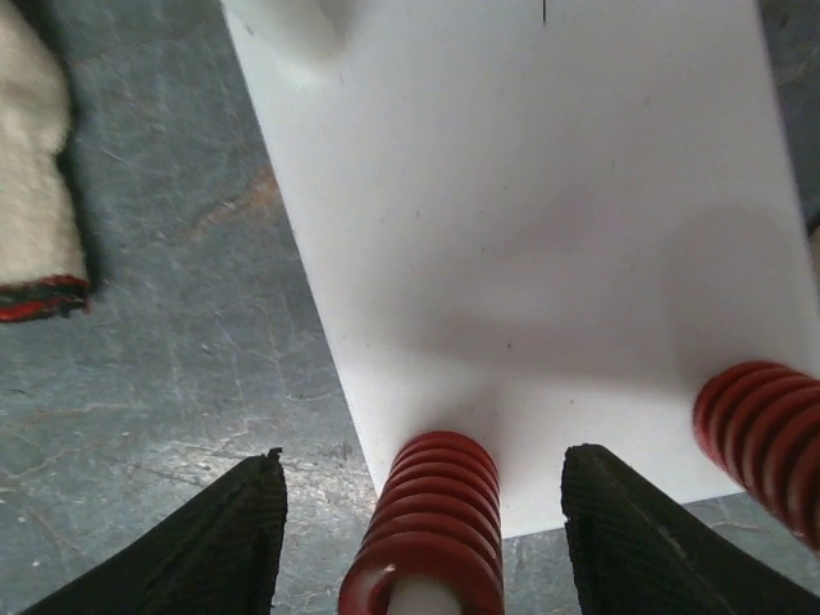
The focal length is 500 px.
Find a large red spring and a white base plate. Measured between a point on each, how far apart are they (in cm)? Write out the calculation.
Large red spring: at (433, 528), depth ~ 9.2 cm
White base plate: at (547, 227), depth ~ 12.3 cm
Gap in the image plane ~ 6.8 cm
Depth gap = 12.3 - 9.2 = 3.1 cm
Total distance = sqrt(gap in the image plane**2 + depth gap**2) = sqrt(6.8**2 + 3.1**2) = 7.5 cm
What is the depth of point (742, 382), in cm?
11.2
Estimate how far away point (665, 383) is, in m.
0.125
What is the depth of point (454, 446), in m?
0.127
